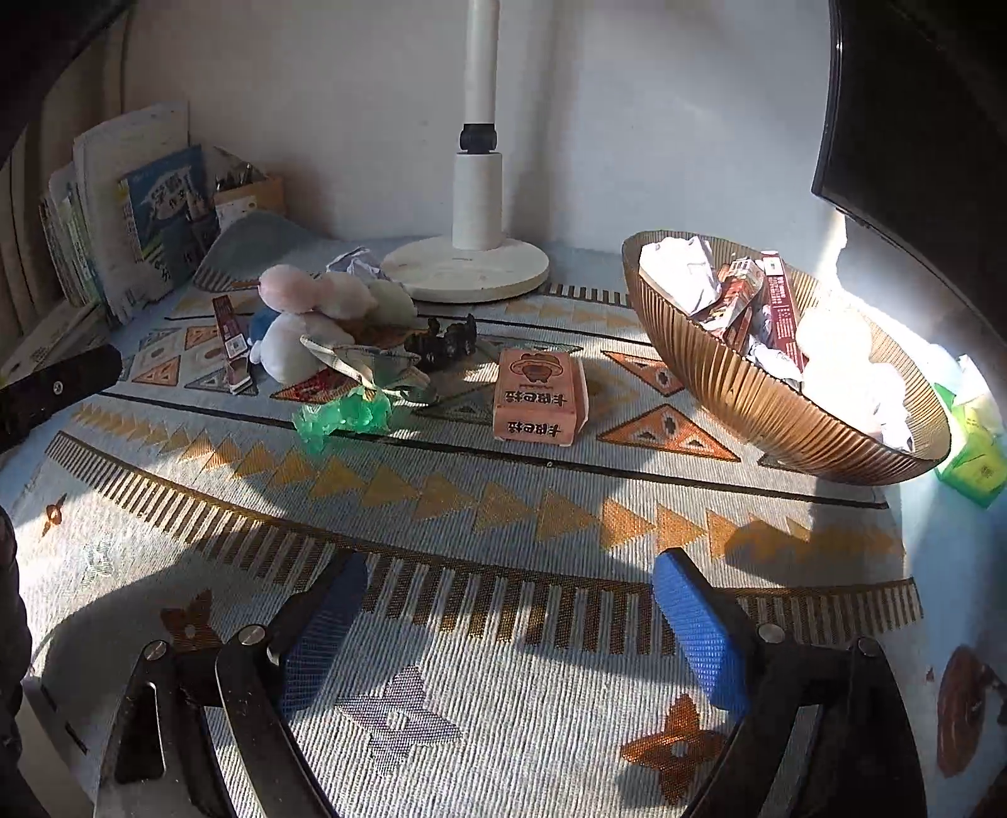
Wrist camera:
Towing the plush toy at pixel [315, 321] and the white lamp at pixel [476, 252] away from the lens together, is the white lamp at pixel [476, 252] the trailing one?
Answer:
No.
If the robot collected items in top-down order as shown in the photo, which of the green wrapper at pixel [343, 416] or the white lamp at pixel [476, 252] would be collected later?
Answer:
The green wrapper.
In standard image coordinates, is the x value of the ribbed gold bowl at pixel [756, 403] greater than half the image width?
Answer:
Yes.
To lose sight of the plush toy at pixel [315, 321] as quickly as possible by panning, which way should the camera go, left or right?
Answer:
Right.
